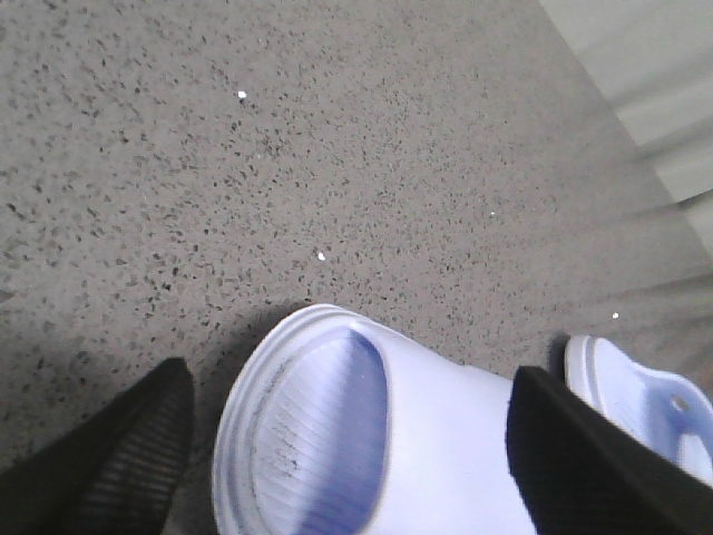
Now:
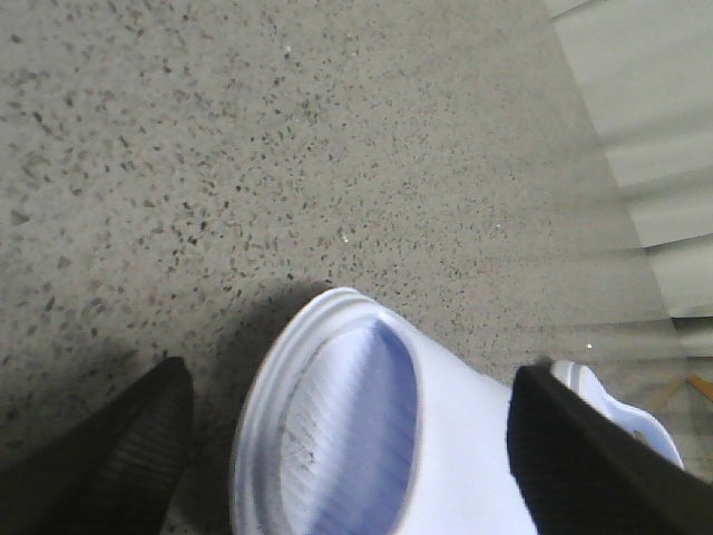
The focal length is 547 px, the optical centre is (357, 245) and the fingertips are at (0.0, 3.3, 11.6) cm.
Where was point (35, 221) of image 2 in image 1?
[19, 295]
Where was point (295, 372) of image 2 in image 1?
[258, 392]
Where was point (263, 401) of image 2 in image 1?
[232, 421]
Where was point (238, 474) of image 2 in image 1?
[216, 487]
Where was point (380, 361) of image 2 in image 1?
[364, 367]
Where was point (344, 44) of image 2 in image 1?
[300, 75]
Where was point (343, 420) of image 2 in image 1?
[329, 427]
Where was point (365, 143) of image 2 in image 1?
[333, 163]
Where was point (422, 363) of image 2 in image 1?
[392, 366]
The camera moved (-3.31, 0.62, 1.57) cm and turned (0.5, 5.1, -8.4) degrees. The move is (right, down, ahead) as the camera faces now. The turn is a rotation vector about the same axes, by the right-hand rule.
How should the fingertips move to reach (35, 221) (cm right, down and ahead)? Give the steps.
Match in image 1: (19, 295)
Lens distortion: small
With the camera's turn undone = (19, 295) rotated by (-0.5, -5.1, 8.4) degrees = (-57, 246)
Shift in x = -57 - 35 = -92 px
Pixels from centre = -57 - 357 = -414 px
Depth = (focal length * move right - pixels from centre * move ahead) / shift = (547 * (-3.31) - (-414) * 1.57) / (-92) = (-1810.57 - (-649.98)) / (-92) = -1160.59 / (-92) = 12.6 cm
Right of the camera = (x - centre x) * depth / focal length = (35 - 357) * 12.6 / 547 = -7.4 cm
Down from the camera = (y - centre y) * depth / focal length = (221 - 245) * 12.6 / 547 = -0.6 cm
Offset = (right, down, depth) - fingertips = (-7.4, -0.6, 12.6) - (0.0, 3.3, 11.6) = (-7.4, -3.9, 1.0) cm
Would closing now pinch that exact spot? no
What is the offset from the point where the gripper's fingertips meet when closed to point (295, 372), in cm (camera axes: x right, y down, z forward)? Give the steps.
Match in image 1: (258, 392)
Lens distortion: small
With the camera's turn undone = (258, 392) rotated by (-0.5, -5.1, 8.4) degrees = (185, 380)
Shift in x = 185 - 295 = -110 px
Pixels from centre = 185 - 357 = -172 px
Depth = (focal length * move right - pixels from centre * move ahead) / shift = (547 * (-3.31) - (-172) * 1.57) / (-110) = (-1810.57 - (-270.04)) / (-110) = -1540.53 / (-110) = 14.0 cm
Right of the camera = (x - centre x) * depth / focal length = (295 - 357) * 14.0 / 547 = -1.6 cm
Down from the camera = (y - centre y) * depth / focal length = (372 - 245) * 14.0 / 547 = 3.3 cm
Offset = (right, down, depth) - fingertips = (-1.6, 3.3, 14.0) - (0.0, 3.3, 11.6) = (-1.6, 0.0, 2.4) cm
Would closing now pinch that exact spot? no
